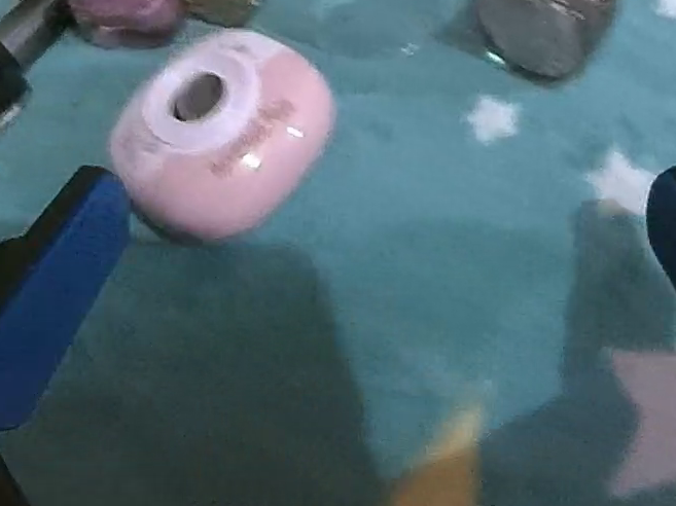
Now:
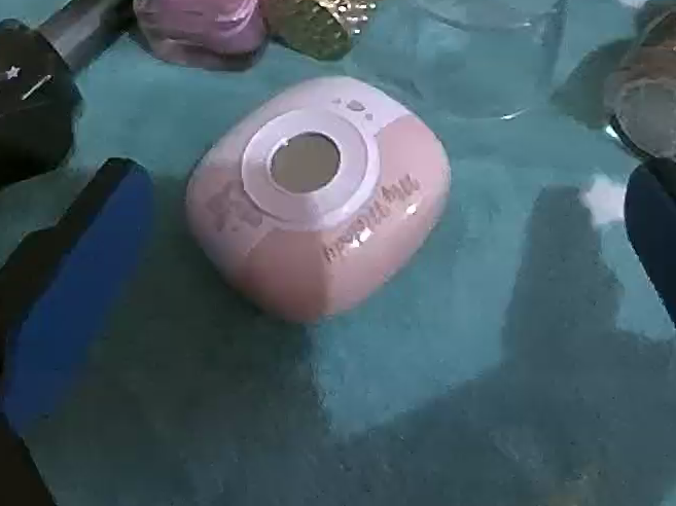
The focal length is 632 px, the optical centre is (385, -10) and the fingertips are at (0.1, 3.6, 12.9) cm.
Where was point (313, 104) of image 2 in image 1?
[205, 51]
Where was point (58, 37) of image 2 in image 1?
[6, 36]
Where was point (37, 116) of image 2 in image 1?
out of view
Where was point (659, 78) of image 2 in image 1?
out of view
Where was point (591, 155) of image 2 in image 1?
[475, 79]
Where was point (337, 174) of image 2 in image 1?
[224, 104]
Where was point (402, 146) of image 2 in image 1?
[281, 75]
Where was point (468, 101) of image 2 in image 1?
[361, 45]
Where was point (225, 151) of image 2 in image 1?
[134, 100]
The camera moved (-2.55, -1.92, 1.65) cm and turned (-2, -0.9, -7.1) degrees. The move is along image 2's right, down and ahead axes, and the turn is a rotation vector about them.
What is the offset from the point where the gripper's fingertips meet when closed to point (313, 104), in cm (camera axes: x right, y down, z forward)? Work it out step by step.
In image 1: (205, 51)
Lens distortion: small
With the camera's turn undone = (205, 51) rotated by (2, 0.9, 7.1) degrees = (211, 7)
Shift in x = 211 − 313 = -102 px
Pixels from centre = 211 − 385 = -174 px
Depth = (focal length × move right − pixels from centre × move ahead) ÷ shift = (632 × (-2.55) − (-174) × 1.65) ÷ (-102) = (-1611.6 − (-287.1)) ÷ (-102) = -1324.5 ÷ (-102) = 13.0 cm
Right of the camera = (x − centre x) × depth ÷ focal length = (313 − 385) × 13.0 ÷ 632 = -1.5 cm
Down from the camera = (y − centre y) × depth ÷ focal length = (104 − (-10)) × 13.0 ÷ 632 = 2.3 cm
From the fingertips = (right, down, depth) − fingertips = (-1.5, 2.3, 13.0) − (0.1, 3.6, 12.9) = (-1.6, -1.3, 0.1) cm
Between the fingers? maybe
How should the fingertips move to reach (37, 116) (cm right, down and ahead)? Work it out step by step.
In image 1: out of view, so can't triangulate
Depth ≈ 12.7 cm
Right of the camera ≈ -8.0 cm
Down from the camera ≈ 2.9 cm
From the fingertips = (right, down, depth) − fingertips = (-8.0, 2.9, 12.7) − (0.1, 3.6, 12.9) = (-8.1, -0.7, -0.2) cm
Between the fingers? no
